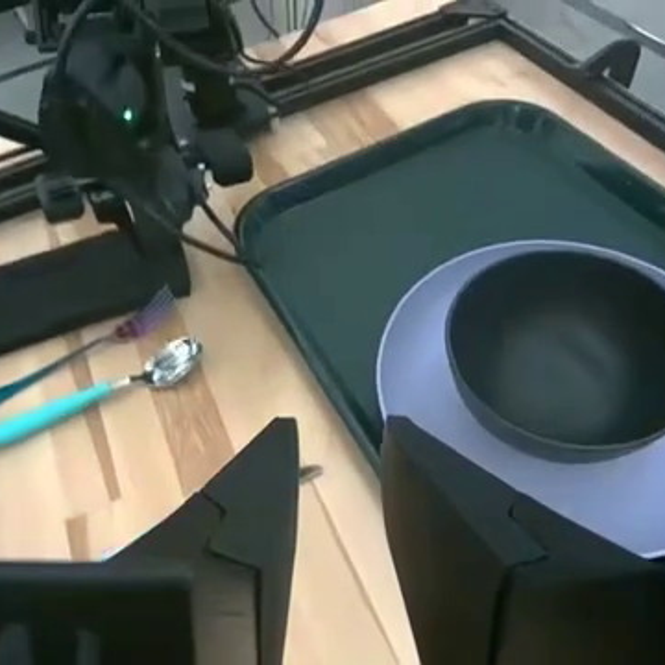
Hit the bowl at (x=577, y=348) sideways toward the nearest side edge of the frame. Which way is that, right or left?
right
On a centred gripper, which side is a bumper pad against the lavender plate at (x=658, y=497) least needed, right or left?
left
